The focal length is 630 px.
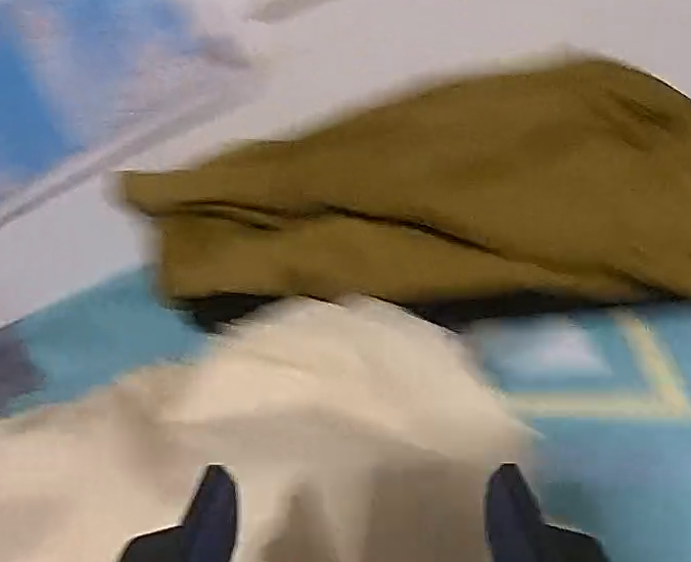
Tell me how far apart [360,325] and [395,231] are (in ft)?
0.265

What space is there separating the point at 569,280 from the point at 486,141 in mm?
98

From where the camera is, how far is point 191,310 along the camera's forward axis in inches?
17.74

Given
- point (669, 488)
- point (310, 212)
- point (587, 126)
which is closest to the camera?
point (669, 488)

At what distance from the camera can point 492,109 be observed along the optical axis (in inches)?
14.09

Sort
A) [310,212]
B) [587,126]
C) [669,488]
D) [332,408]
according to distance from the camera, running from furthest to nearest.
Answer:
[310,212] > [587,126] > [332,408] > [669,488]

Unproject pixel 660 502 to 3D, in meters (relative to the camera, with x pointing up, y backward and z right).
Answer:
(-0.076, -0.194, 0.112)

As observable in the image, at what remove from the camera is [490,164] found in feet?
1.079

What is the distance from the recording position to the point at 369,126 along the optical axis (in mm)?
431

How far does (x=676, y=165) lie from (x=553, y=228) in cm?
8.5

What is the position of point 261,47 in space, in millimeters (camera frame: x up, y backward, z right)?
(179, -455, -64)

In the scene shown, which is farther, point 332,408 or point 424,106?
point 424,106

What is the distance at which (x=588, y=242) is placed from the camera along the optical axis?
278 millimetres

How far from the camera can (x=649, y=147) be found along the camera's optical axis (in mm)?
308

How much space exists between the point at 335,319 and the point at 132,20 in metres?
0.316

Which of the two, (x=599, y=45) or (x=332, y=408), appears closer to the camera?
(x=332, y=408)

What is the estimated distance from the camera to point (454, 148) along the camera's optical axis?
1.134ft

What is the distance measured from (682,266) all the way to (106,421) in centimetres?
28.7

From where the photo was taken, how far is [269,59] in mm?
460

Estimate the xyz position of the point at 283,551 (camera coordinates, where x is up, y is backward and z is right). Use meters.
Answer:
(-0.091, -0.199, -0.021)

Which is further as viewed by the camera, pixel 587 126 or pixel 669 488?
pixel 587 126

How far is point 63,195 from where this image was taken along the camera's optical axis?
523 millimetres

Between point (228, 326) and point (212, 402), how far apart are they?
0.157 metres
